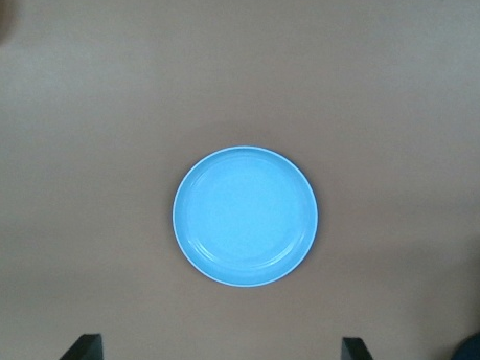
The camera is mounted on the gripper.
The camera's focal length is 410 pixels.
How much further along its pointing direction must the tool tip go to reach the level of the blue plate at x=245, y=217 (metres)? No need to be exact. Reply in plain English. -> To be level with the blue plate at x=245, y=217, the gripper must still advance 0.41 m.
